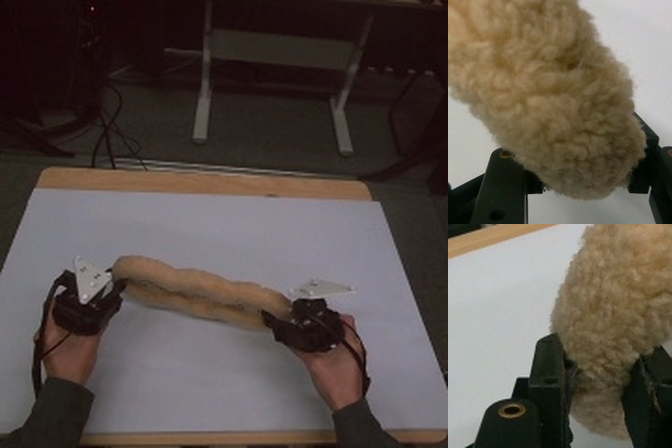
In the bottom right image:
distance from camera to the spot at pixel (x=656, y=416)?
7.6 cm
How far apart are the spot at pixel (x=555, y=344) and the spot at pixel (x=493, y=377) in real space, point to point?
14.6 cm
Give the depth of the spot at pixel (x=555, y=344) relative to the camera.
9.8 cm
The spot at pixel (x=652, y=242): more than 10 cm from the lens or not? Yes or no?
no
